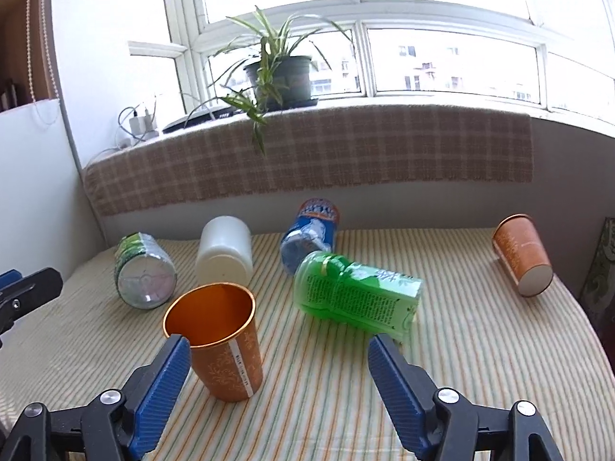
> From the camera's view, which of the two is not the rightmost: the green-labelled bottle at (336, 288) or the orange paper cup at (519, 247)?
the green-labelled bottle
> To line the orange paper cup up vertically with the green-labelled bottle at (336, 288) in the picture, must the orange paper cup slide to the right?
no
